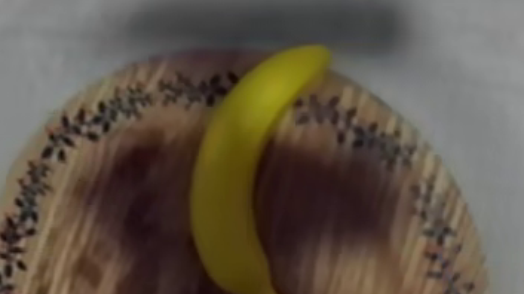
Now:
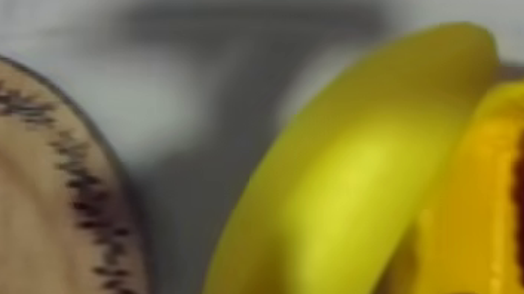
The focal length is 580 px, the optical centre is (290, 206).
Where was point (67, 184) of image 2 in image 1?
[420, 230]
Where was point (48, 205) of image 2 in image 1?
[393, 247]
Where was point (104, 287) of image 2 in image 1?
out of view
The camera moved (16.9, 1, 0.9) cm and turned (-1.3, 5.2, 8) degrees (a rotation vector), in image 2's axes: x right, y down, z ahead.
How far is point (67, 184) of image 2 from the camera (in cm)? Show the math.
Same point in image 1: (420, 230)
Lens distortion: too large to triangulate
Depth by eye ≈ 30.9 cm
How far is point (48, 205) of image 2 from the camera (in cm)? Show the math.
Same point in image 1: (393, 247)
Lens distortion: too large to triangulate
Depth by eye ≈ 31.1 cm
